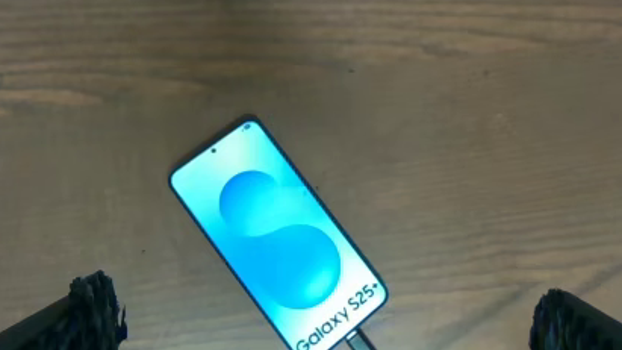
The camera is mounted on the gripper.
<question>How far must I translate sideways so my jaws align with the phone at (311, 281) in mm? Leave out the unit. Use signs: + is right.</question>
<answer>-10</answer>
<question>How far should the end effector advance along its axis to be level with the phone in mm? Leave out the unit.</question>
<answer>179</answer>
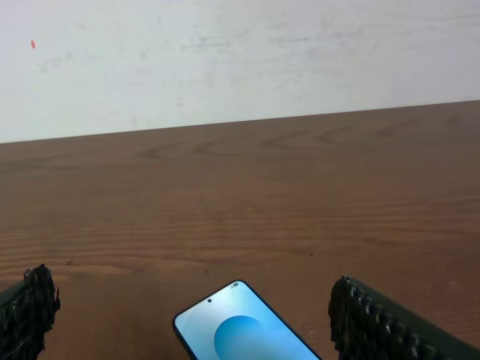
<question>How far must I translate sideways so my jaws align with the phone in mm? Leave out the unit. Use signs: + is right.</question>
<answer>31</answer>
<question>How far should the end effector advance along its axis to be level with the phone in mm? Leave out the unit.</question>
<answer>105</answer>
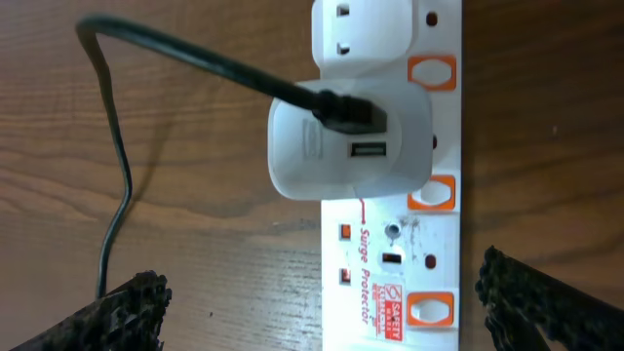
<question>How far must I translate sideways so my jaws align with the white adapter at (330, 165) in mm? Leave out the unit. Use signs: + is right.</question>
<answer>8</answer>
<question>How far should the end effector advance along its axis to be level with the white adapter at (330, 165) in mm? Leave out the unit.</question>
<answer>42</answer>
